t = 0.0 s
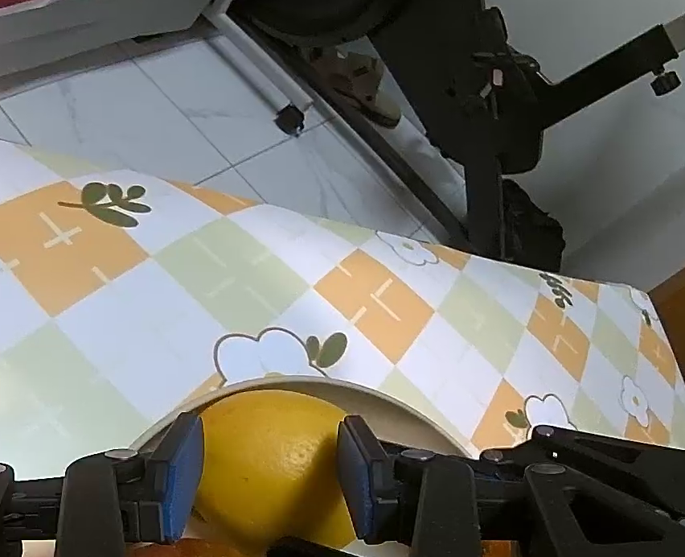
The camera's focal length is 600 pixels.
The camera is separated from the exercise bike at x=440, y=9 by 101.8 centimetres.
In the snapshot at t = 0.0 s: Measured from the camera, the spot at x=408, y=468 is 11.1 centimetres away.
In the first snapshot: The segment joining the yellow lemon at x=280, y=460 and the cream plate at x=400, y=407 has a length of 9.3 centimetres.
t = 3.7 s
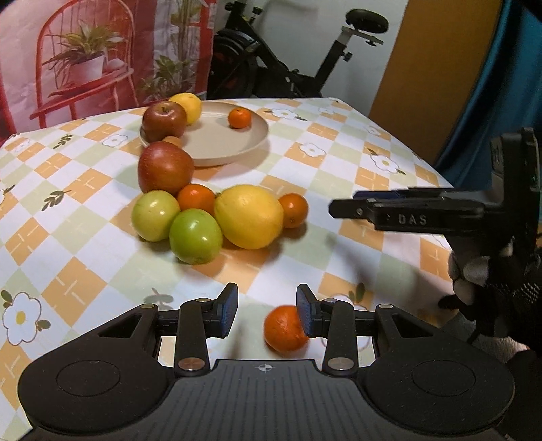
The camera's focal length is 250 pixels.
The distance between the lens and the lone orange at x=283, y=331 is 16.1 centimetres.
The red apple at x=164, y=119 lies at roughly 29.9 centimetres from the camera.
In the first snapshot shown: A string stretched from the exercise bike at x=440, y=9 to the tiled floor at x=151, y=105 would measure 55.5 centimetres.
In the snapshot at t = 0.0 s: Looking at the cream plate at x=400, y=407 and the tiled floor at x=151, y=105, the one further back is the tiled floor.
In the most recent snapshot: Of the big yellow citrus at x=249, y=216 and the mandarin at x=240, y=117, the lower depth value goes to the big yellow citrus.
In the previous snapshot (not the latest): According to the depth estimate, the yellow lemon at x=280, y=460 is 15.5 centimetres from the camera.
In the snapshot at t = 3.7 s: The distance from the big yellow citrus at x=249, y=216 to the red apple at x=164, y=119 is 20.5 centimetres.
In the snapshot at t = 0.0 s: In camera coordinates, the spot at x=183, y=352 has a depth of 22.9 centimetres.
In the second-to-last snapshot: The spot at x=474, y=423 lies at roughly 30.0 centimetres from the camera.
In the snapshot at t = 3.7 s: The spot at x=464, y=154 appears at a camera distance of 67.4 centimetres.
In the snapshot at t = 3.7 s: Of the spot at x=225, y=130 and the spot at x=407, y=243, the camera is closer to the spot at x=407, y=243.
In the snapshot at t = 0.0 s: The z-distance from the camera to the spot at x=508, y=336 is 35.7 centimetres.
